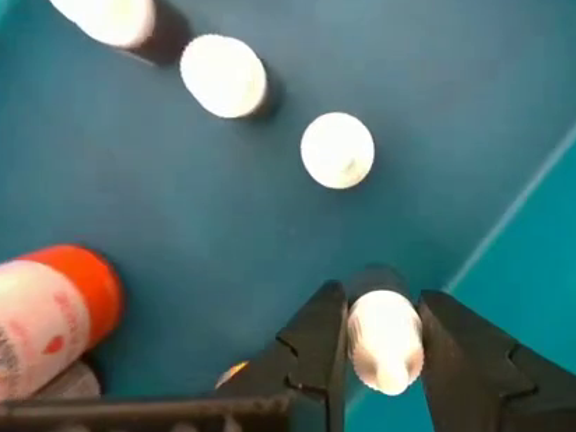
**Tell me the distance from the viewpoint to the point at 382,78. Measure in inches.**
5.3 inches

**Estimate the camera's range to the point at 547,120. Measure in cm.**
13.1 centimetres

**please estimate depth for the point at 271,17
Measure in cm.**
13.7 centimetres

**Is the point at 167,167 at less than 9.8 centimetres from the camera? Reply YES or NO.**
NO

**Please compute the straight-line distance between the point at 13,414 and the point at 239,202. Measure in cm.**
11.3 centimetres

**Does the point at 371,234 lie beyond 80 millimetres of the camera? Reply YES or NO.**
YES

